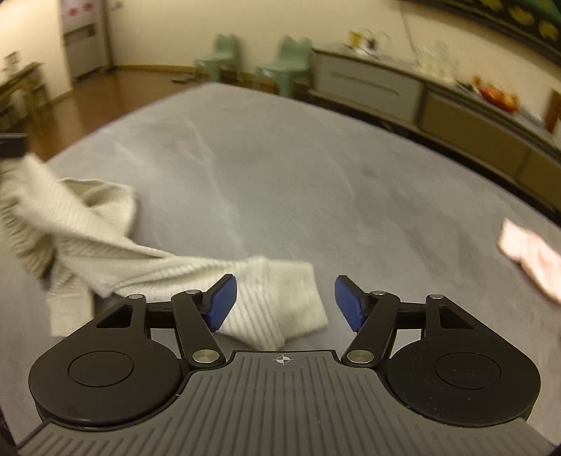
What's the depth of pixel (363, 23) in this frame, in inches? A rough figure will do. About 47 in
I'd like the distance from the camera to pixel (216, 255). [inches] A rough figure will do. About 10 in
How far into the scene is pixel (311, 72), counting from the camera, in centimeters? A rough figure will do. About 153 cm
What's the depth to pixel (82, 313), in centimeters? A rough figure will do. About 20 cm
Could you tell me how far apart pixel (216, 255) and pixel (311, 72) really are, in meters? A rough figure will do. About 1.67 m
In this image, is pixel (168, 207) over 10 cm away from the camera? Yes
